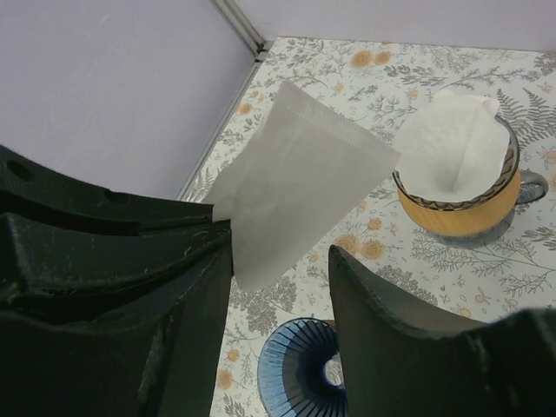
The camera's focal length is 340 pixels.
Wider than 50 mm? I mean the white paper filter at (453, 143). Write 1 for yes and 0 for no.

1

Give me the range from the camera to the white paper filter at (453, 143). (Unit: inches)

Estimated at 14 in.

